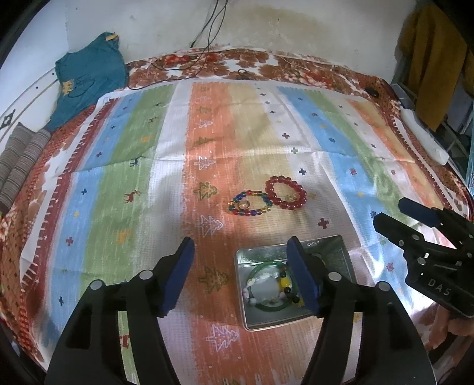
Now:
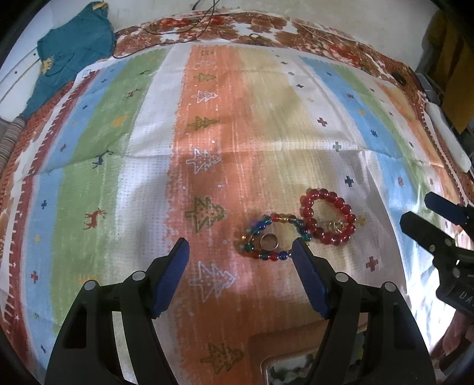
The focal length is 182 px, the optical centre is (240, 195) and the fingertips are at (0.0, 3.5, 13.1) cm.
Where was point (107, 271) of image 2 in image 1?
[140, 225]
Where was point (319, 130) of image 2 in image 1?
[281, 141]
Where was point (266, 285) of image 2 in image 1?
[243, 230]
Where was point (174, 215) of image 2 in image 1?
[187, 191]
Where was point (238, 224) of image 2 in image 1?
[225, 196]
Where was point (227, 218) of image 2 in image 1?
[219, 193]
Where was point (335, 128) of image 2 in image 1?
[295, 139]
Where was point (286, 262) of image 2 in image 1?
[256, 217]
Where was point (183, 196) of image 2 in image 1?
[192, 182]
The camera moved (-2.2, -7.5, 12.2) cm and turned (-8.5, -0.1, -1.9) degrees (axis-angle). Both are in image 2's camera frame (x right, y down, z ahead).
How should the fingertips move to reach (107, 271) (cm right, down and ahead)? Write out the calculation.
Match in image 1: (140, 225)
Lens distortion: too large to triangulate
Depth by eye: about 14.0 cm
Right of the camera: about -13.7 cm
Down from the camera: about 7.9 cm
Offset = (right, down, depth) - fingertips = (-13.7, 7.9, 14.0) - (0.0, 3.5, 13.1) = (-13.7, 4.4, 0.9) cm
Is that point where the fingertips would close? no
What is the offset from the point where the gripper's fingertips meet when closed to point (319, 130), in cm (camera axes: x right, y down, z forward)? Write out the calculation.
Match in image 1: (281, 141)
Lens distortion: too large to triangulate
Depth by eye: about 25.4 cm
Right of the camera: about 12.4 cm
Down from the camera: about -10.2 cm
Offset = (right, down, depth) - fingertips = (12.4, -10.2, 25.4) - (0.0, 3.5, 13.1) = (12.4, -13.7, 12.3) cm
Is that point where the fingertips would close? no
